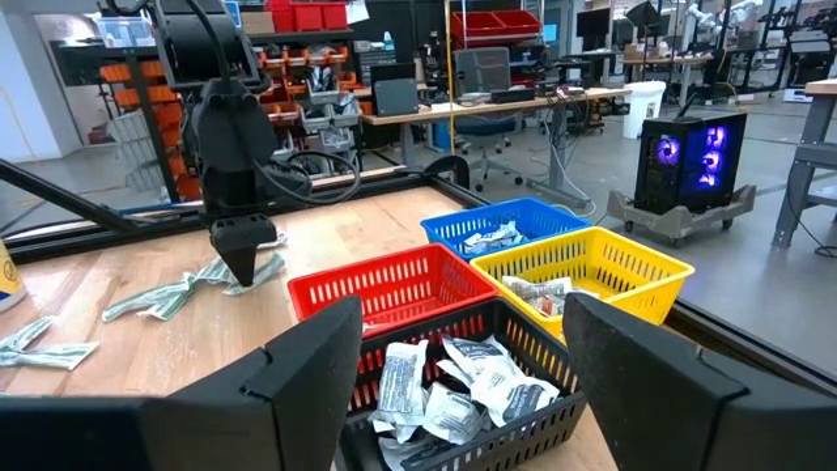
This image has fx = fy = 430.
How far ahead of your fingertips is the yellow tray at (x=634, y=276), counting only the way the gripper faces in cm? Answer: Approximately 25.6 cm
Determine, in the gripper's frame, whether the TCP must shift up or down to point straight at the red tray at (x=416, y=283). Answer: Down
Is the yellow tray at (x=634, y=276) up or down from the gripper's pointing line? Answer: Down
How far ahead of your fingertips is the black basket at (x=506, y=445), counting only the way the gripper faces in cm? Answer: Approximately 8.6 cm
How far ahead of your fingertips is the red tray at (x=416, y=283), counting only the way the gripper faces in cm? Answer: Approximately 28.5 cm
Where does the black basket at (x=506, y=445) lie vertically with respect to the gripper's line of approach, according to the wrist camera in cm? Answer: Down 13.6 cm
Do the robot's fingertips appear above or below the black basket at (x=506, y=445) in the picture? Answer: Above
